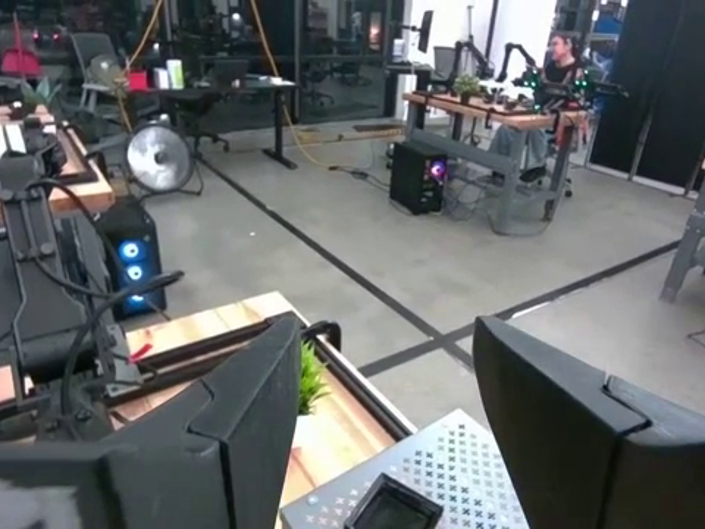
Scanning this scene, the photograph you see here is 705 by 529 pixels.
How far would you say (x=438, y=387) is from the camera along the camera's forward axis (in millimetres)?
2046

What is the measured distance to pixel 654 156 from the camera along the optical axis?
14.761 feet

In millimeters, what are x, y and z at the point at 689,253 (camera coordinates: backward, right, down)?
(-2683, 1908, -63)

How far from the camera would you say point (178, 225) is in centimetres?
340.5

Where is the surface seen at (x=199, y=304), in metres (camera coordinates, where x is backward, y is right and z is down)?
(-2.514, -0.805, 0.211)

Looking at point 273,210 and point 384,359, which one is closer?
point 384,359

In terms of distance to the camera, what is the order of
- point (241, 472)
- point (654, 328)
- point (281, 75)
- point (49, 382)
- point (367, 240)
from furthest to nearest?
point (281, 75)
point (367, 240)
point (654, 328)
point (49, 382)
point (241, 472)

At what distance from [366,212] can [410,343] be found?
168.8 centimetres

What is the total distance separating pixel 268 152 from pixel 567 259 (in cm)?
322.1

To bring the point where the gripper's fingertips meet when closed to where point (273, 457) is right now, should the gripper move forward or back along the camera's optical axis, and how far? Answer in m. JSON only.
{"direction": "back", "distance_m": 0.028}

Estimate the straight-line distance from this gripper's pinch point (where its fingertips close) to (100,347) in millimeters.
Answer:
446

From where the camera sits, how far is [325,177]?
449.7cm

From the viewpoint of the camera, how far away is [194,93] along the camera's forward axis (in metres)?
3.880

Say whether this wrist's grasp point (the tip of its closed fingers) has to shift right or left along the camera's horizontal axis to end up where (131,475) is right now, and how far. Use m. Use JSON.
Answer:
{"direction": "left", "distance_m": 0.028}

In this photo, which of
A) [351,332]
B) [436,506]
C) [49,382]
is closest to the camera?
[436,506]

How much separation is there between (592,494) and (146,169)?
12.916ft

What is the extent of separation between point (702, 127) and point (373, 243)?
10.509 feet

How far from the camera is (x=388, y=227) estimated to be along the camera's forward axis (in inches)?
139.61

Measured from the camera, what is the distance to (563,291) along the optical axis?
283.4 centimetres

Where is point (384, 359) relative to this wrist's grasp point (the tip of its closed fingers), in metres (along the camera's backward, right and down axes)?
(-2.092, 0.134, 0.415)

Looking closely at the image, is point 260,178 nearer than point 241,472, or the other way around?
point 241,472

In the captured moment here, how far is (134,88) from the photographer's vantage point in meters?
3.685

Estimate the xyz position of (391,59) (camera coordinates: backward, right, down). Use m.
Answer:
(-4.976, 0.408, -2.143)

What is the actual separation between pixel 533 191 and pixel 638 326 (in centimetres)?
144.1

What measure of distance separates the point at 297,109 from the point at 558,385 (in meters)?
5.633

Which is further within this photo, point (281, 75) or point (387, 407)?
point (281, 75)

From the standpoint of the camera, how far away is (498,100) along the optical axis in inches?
137.71
